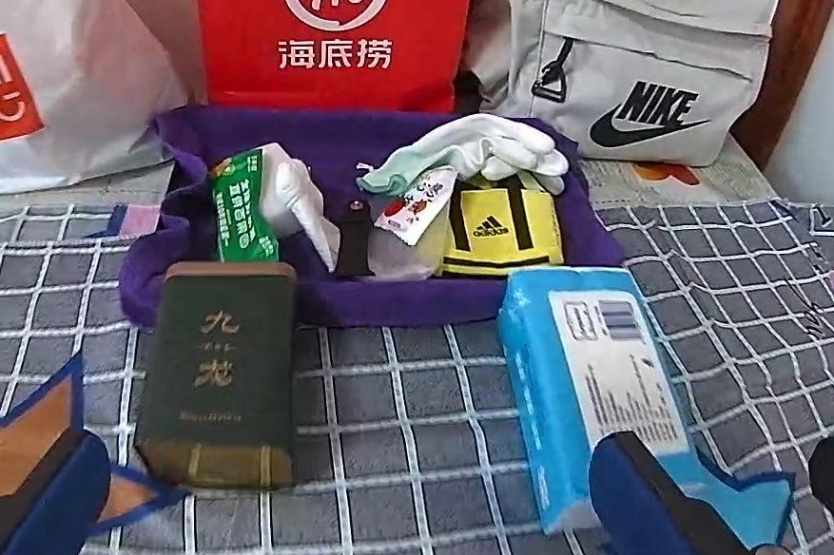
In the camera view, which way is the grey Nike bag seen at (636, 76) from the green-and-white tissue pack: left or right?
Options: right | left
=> right
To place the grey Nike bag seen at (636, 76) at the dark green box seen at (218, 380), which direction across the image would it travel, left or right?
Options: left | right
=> left
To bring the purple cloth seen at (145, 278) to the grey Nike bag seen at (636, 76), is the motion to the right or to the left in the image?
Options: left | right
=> right
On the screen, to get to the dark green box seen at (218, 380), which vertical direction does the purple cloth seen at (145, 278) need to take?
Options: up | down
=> down
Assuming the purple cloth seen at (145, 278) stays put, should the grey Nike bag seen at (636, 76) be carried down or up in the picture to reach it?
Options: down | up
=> down
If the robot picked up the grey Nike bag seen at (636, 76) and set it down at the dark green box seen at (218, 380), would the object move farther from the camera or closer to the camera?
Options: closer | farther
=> closer
